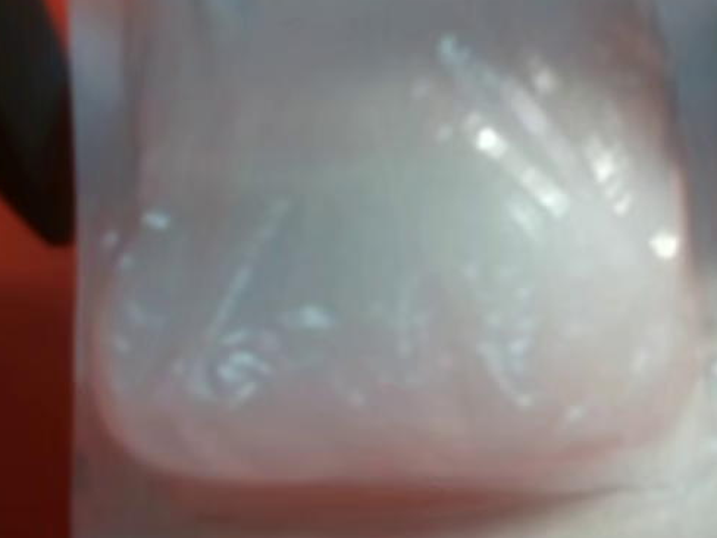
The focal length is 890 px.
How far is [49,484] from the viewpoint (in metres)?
0.093

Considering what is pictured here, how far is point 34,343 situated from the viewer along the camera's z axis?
10.2 centimetres

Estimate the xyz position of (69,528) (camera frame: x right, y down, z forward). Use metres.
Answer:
(-0.028, 0.025, 0.089)

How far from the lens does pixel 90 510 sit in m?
0.086

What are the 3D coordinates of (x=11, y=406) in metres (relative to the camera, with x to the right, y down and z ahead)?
(-0.038, 0.015, 0.098)

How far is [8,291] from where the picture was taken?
10.6cm

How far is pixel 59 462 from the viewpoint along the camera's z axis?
94 mm

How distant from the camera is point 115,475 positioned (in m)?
0.087

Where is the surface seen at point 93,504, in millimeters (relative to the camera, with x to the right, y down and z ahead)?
(-25, 22, 86)

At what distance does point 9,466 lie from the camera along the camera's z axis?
9.5 cm

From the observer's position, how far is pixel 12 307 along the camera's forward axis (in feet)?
0.343

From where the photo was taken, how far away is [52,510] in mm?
91
